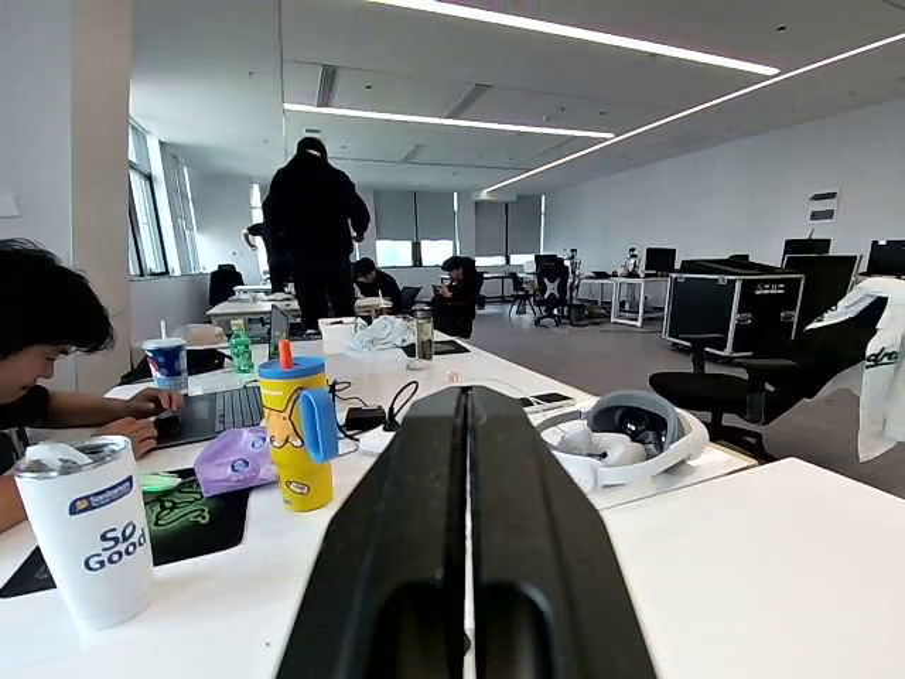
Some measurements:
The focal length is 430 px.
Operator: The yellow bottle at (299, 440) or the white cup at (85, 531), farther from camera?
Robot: The yellow bottle.
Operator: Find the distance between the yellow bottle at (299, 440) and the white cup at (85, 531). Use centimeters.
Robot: Approx. 23.1 centimeters.
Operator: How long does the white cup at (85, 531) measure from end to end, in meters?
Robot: Approx. 0.172 meters.
